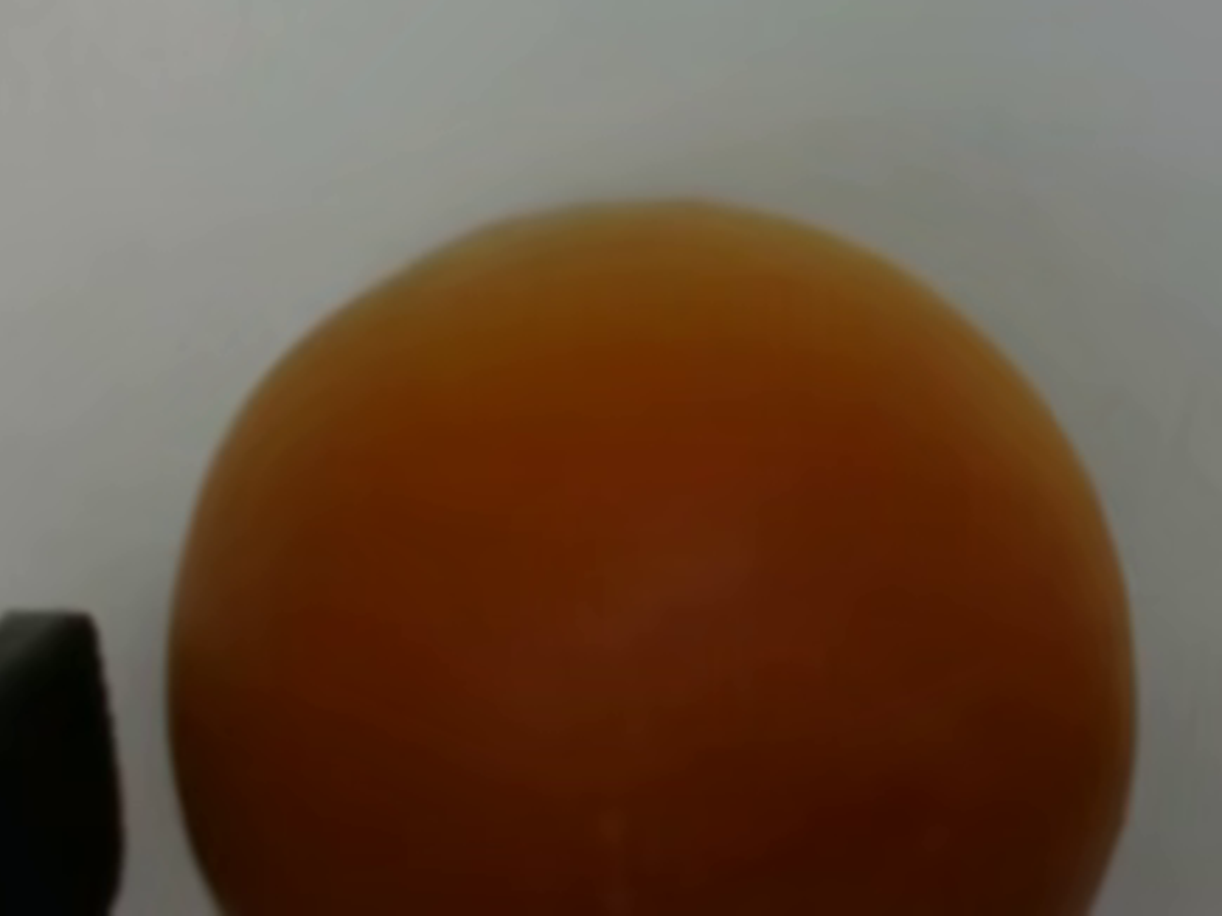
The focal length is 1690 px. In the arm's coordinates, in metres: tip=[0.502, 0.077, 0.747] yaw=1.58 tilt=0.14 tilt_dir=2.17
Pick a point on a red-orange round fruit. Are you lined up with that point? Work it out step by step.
Red-orange round fruit: pixel (650, 552)
Where the gripper would land: (754, 690)
Error right in the picture ≈ -0.008 m
Error up in the picture ≈ 0.015 m
Picture right, in the arm's axes = (cos(yaw), sin(yaw)) = (cos(1.58), sin(1.58)) = (-0.009, 1.000)
Picture up, in the arm's axes = (-sin(yaw), cos(yaw)) = (-1.000, -0.009)
Move = error right × picture right + error up × picture up = -0.008 × (-0.009, 1.000) + 0.015 × (-1.000, -0.009) = (-0.015, -0.008) m
Target = tip + move = (0.502, 0.077) + (-0.015, -0.008) = (0.487, 0.069) m
Length of the move = √((-0.015)² + (-0.008)²) = 0.017 m
Lined up (within 0.02 m)? 0.017 < 0.02, so yes
